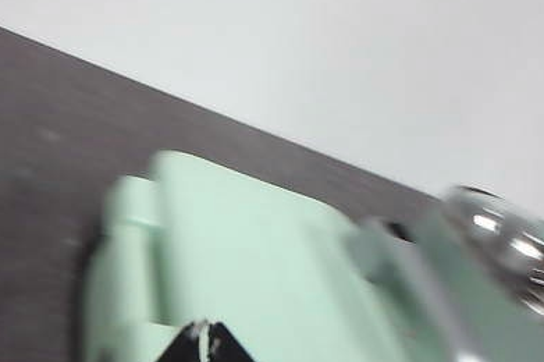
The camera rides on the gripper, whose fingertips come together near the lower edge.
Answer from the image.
### Can you tell me the distance from the gripper's fingers to the lid at (541,261)? Answer in cm. Tell me briefly.
Roughly 36.2 centimeters.

